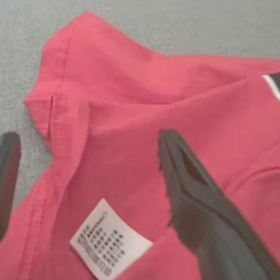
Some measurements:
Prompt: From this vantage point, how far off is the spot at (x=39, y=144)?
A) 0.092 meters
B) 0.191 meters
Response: B

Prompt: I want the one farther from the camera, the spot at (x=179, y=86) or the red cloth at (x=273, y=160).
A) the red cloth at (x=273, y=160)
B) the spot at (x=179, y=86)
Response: B

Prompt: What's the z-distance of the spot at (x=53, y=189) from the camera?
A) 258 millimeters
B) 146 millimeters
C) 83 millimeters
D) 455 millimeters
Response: B

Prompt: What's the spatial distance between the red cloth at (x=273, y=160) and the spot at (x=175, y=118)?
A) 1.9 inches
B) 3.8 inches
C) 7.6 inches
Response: A

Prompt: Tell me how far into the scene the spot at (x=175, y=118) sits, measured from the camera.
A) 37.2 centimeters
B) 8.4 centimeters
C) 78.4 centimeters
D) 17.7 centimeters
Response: D

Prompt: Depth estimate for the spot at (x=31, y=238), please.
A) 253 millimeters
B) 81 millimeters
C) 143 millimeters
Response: C

